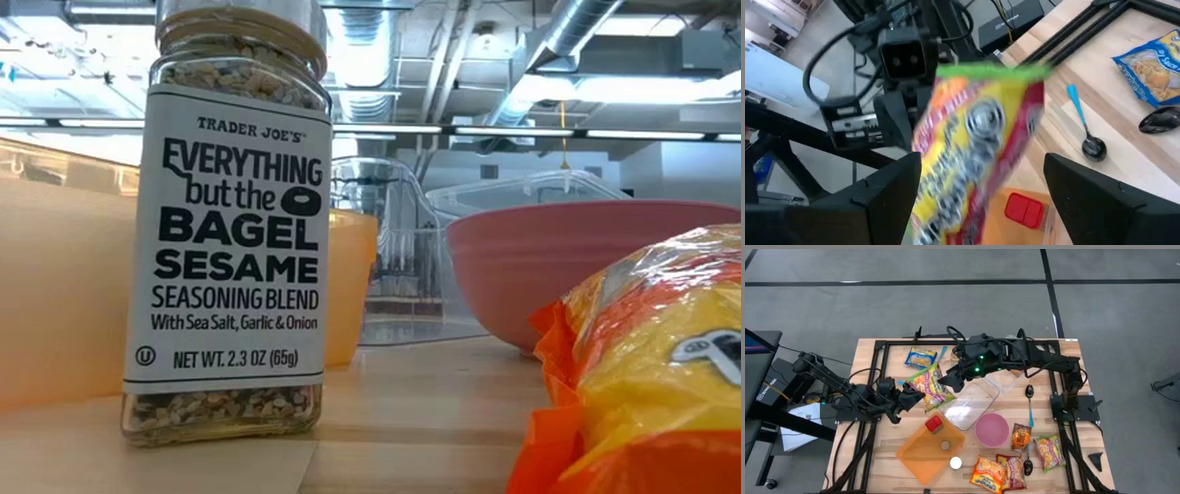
lateral gap from the jaws to the packet seen at (980, 136) = left: 0.1 cm
the packet seen at (980, 136) ahead of fingertips along the tool axis = 1.3 cm
